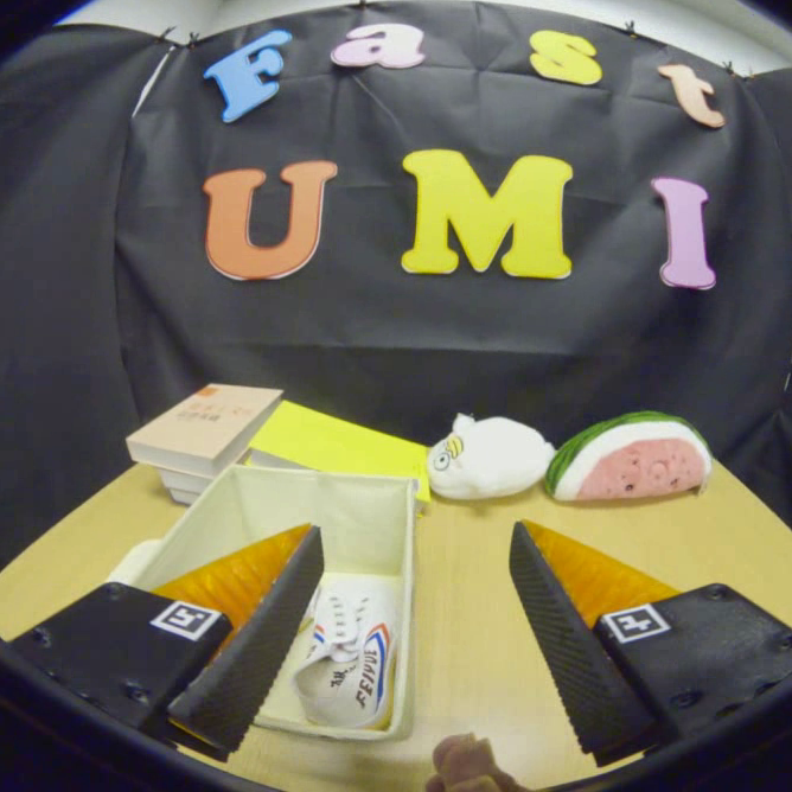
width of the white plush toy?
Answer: 0.186 m
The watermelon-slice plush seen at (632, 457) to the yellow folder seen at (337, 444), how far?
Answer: 0.434 m
